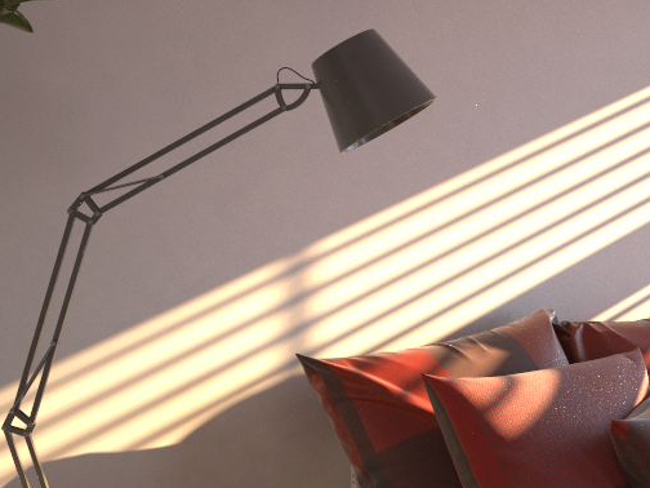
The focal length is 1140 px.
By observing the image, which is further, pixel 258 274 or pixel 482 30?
pixel 482 30

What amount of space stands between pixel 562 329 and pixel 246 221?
828 millimetres

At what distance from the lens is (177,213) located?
248cm

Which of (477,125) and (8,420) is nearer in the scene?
(8,420)

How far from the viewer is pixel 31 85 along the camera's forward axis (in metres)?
2.32

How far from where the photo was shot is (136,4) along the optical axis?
7.91ft

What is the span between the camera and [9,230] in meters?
2.31

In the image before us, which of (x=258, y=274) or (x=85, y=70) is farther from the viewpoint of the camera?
(x=258, y=274)

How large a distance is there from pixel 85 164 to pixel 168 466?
2.17ft

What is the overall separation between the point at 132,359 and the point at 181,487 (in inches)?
12.2

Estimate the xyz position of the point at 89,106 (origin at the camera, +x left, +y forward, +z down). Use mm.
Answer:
(465, 2376, -270)

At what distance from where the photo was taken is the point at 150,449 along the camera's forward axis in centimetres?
247

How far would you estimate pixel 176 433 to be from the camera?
2.50 m

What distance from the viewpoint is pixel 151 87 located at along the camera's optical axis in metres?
2.44

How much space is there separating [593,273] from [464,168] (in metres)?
0.53

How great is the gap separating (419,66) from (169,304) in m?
0.83

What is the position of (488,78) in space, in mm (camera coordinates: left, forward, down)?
(-408, 2866, -413)

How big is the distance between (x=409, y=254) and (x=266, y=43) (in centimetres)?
61

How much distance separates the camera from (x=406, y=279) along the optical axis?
2.78m

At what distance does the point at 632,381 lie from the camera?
2.57m

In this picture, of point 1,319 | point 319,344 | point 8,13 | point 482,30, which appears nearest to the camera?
point 8,13

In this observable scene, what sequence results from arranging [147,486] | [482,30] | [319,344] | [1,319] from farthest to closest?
1. [482,30]
2. [319,344]
3. [147,486]
4. [1,319]

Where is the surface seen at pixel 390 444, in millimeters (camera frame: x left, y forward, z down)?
(-136, 2387, 423)
